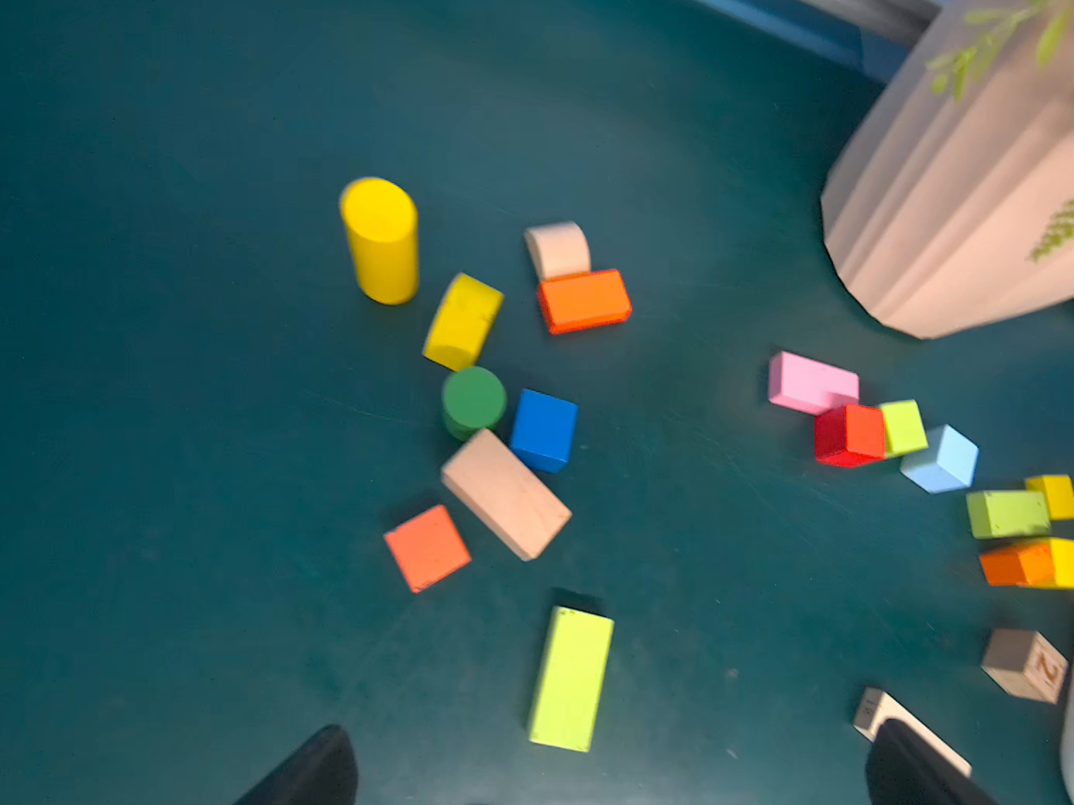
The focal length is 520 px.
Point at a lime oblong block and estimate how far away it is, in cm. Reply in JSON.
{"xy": [570, 679], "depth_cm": 25.6}
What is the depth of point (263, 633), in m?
0.23
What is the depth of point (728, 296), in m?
0.35
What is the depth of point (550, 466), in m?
0.28
